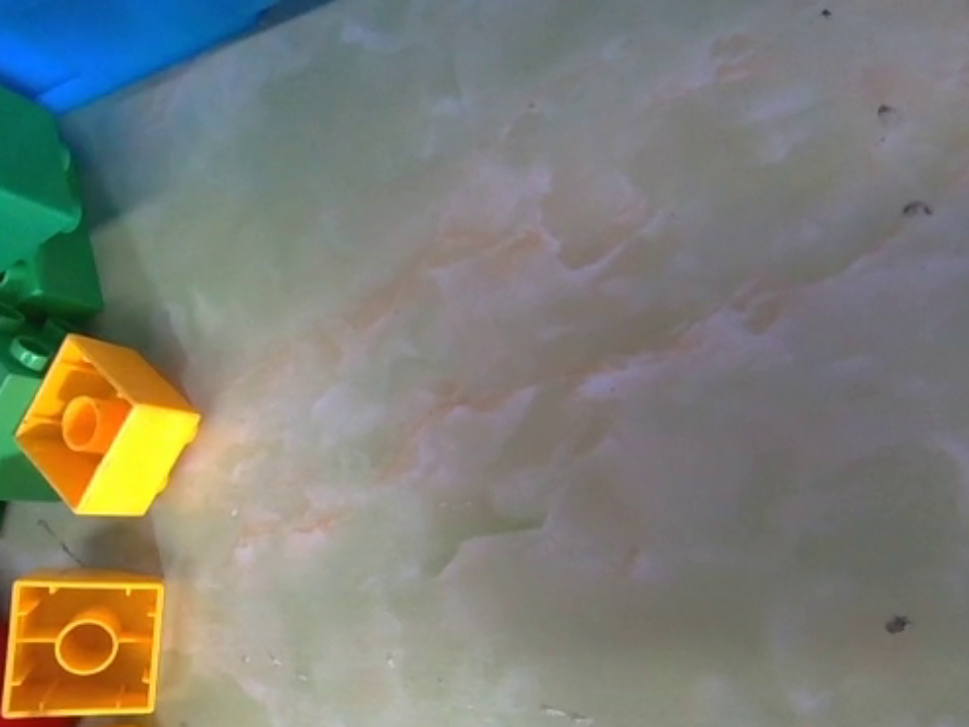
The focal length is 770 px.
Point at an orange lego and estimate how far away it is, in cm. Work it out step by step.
Pixel: (105, 428)
Endpoints: (63, 497), (144, 362)
Apparent size = sqrt((144 - 63)**2 + (497 - 362)**2) = 157 px
Actual size ~ 3.8 cm
Depth = focal length * actual size / apparent size = 770 * 3.8 / 157 = 18.6 cm
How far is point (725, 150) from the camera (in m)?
0.146
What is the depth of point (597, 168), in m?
0.157
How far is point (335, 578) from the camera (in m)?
0.176
